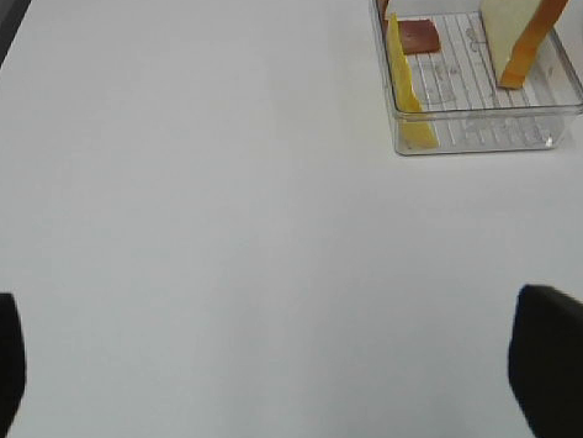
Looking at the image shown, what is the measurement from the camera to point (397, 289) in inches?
15.65

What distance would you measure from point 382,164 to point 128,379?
23.4cm

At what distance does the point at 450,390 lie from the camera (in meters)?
0.358

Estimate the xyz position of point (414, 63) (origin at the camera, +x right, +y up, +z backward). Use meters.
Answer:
(0.108, 0.136, -0.529)

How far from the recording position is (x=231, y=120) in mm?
493

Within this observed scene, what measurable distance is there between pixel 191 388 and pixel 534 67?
14.15 inches

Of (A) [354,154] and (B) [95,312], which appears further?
(A) [354,154]

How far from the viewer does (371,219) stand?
432 mm

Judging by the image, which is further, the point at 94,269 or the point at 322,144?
the point at 322,144

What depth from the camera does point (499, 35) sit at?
0.508 m

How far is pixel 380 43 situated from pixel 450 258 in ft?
0.602

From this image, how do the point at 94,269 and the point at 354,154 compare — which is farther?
the point at 354,154

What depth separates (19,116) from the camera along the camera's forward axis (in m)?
0.502

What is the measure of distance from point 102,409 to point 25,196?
18.1 cm

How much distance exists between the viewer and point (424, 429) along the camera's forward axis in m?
0.346

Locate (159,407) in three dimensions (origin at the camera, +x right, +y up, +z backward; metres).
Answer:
(-0.076, -0.107, -0.356)

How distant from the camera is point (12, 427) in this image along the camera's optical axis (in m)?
0.350

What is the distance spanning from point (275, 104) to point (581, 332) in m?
0.422

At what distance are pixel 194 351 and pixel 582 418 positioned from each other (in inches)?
11.64

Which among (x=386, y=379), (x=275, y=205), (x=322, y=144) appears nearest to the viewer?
(x=386, y=379)

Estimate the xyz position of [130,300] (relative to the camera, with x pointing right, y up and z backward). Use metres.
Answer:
(-0.105, -0.053, -0.397)

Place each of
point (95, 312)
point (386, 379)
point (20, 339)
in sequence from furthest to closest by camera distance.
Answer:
point (95, 312)
point (386, 379)
point (20, 339)

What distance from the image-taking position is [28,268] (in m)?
0.413
